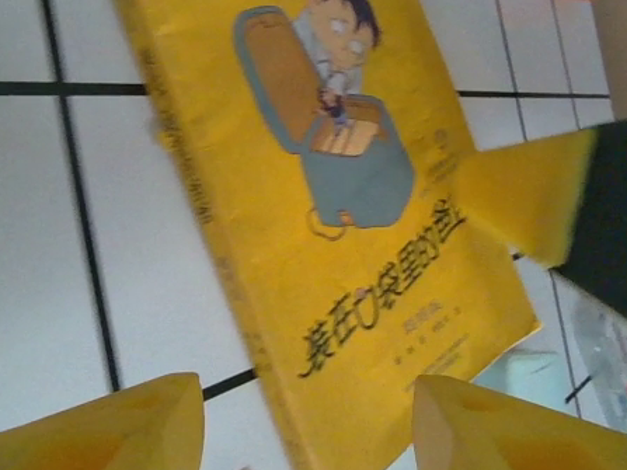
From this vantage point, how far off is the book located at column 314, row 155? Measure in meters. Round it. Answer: ~0.20 m.
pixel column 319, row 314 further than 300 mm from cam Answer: No.
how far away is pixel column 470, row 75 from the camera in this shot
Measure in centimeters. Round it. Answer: ~33 cm.
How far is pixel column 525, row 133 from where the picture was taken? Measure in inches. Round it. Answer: ~15 in.
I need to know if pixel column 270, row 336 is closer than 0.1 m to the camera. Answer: No.
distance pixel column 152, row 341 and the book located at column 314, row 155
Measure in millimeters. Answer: ~87 mm.
